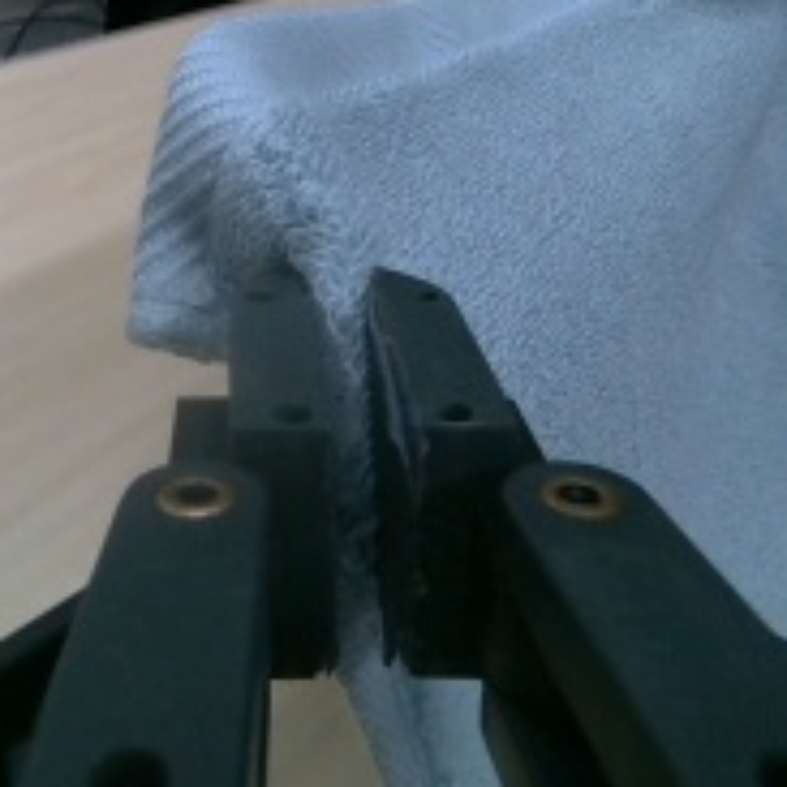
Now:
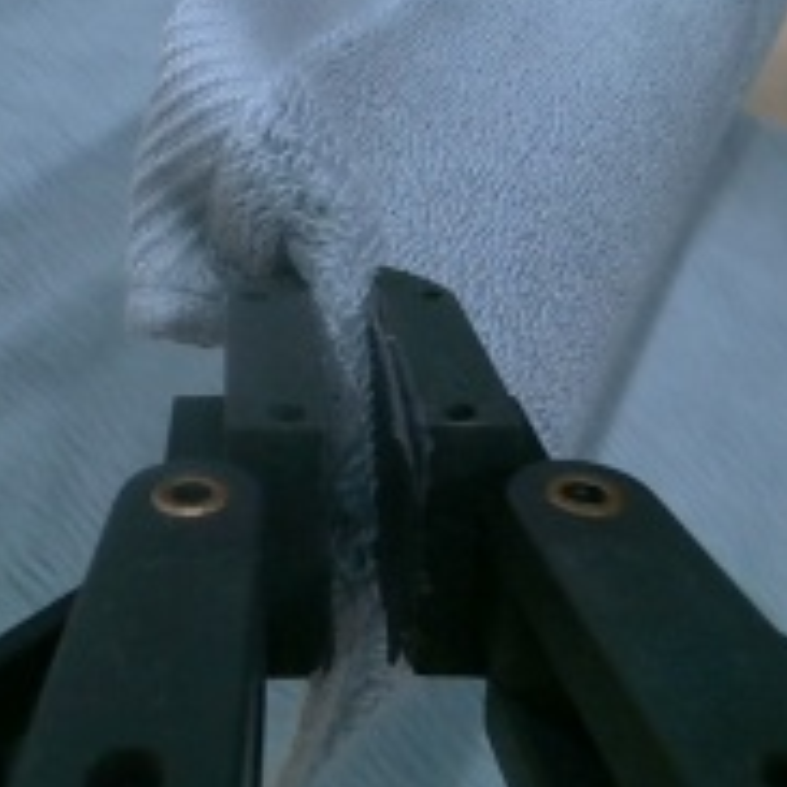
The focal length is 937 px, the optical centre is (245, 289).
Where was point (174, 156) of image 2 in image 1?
moved
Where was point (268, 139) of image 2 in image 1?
moved
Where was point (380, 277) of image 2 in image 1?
moved
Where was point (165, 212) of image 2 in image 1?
moved
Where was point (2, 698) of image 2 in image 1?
on the gripper
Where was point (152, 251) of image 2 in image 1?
moved
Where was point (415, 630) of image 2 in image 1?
on the gripper
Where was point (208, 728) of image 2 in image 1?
on the gripper
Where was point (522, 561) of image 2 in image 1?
on the gripper
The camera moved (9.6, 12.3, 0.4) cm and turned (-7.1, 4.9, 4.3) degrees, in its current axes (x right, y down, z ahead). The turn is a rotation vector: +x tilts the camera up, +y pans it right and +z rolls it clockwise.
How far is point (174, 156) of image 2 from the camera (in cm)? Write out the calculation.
Match in image 1: it moved, so can't triangulate
Depth ~ 13.2 cm
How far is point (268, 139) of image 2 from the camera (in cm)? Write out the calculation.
Match in image 1: it moved, so can't triangulate
Depth ~ 12.7 cm
